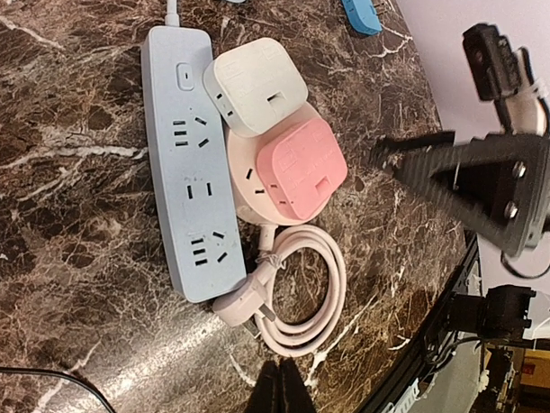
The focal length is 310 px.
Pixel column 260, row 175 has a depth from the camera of 19.5 cm.
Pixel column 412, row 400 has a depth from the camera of 38.7 cm.
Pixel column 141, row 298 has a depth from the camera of 17.8 cm.
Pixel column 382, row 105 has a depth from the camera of 35.5 cm.
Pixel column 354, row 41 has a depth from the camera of 33.3 cm.
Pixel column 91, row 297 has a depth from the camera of 15.8 cm.
